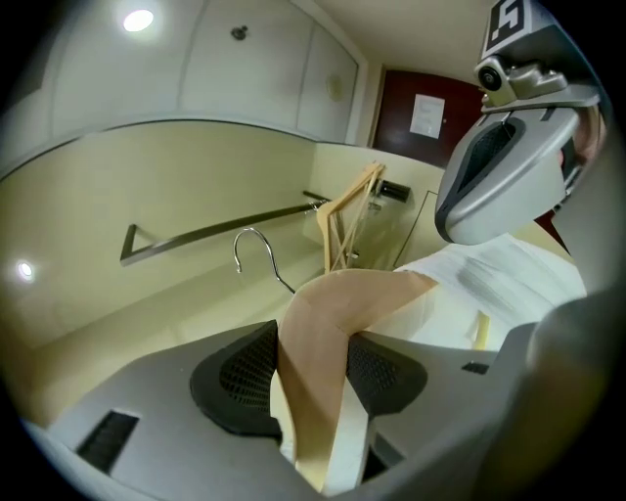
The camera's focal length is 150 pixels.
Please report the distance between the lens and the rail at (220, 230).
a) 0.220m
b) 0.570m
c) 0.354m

c) 0.354m

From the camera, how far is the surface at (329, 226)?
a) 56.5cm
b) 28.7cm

a) 56.5cm

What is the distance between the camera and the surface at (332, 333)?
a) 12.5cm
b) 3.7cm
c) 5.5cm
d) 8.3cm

d) 8.3cm

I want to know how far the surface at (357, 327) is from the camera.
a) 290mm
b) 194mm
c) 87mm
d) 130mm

c) 87mm

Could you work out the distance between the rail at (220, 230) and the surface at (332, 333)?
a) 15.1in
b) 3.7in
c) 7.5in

a) 15.1in

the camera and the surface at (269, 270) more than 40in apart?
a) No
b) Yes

a) No

